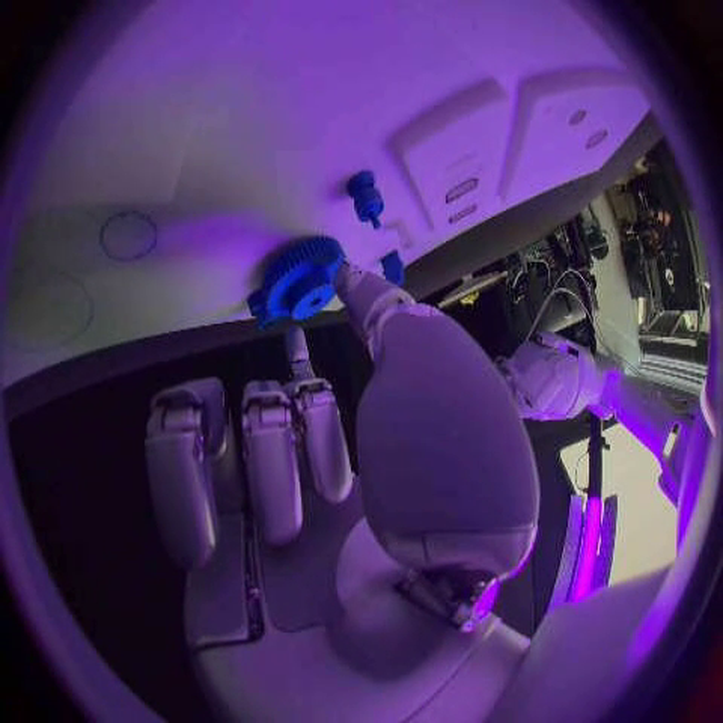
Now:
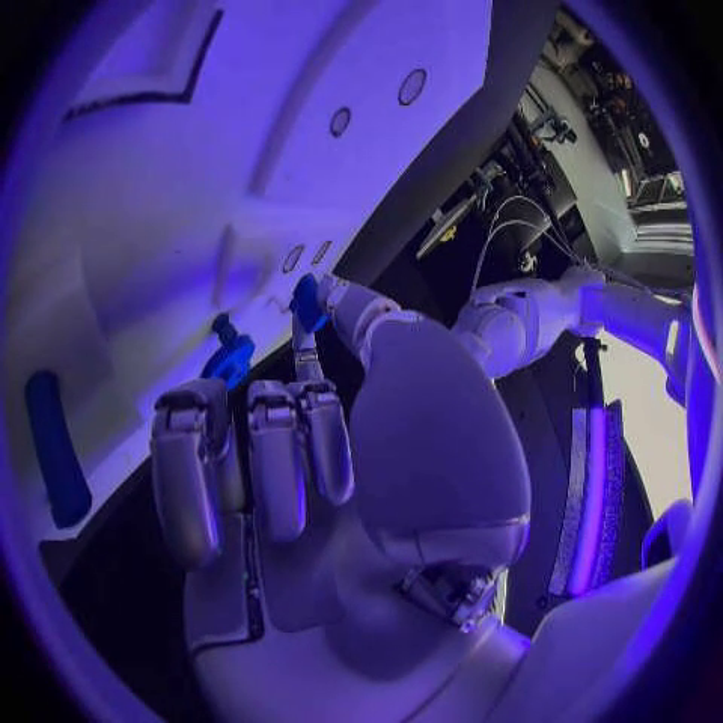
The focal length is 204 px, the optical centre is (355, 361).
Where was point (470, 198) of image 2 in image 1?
[502, 272]
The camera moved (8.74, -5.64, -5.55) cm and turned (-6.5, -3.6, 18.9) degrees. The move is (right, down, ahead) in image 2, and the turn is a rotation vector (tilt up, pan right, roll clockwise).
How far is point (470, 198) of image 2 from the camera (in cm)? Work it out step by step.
Same point in image 1: (502, 272)
Lens distortion: too large to triangulate
Depth by eye ≈ 111.5 cm
